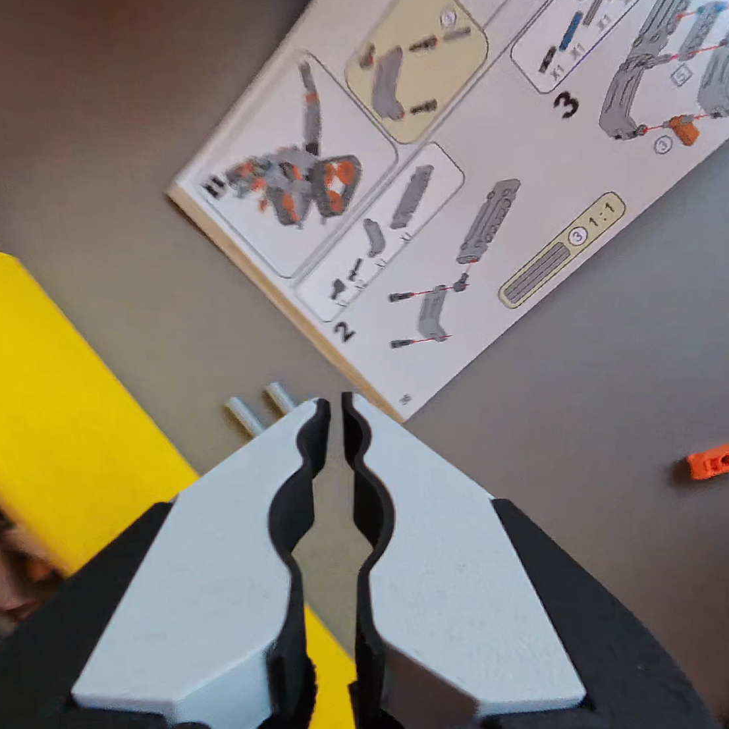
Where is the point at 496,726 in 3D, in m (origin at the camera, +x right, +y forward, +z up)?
(0.015, 0.056, -0.043)

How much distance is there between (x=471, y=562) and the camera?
0.260 feet

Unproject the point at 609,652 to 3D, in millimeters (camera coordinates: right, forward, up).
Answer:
(32, 65, -38)

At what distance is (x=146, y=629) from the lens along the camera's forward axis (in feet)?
0.217

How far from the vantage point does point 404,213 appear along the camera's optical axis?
203 millimetres

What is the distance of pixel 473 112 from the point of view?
0.193 m

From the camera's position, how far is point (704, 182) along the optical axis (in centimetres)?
19.9

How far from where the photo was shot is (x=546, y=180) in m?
0.193

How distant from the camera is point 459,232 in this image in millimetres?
201

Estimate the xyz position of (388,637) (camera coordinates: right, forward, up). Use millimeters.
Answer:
(3, 66, -37)

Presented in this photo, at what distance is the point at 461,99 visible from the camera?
193 mm

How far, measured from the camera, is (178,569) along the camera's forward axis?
0.077m
